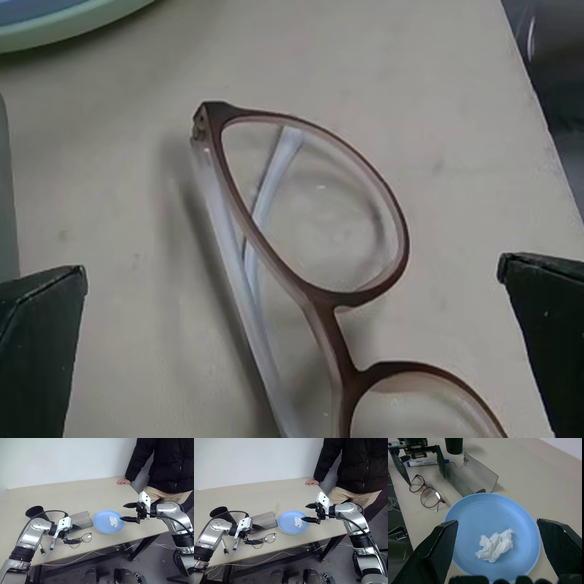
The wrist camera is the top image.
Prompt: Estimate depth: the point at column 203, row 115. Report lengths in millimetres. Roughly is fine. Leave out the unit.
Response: 147

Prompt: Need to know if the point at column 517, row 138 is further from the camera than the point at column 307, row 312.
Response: Yes.

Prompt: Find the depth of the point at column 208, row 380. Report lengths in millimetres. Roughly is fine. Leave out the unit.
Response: 140

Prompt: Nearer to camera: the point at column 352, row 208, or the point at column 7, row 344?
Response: point at column 7, row 344

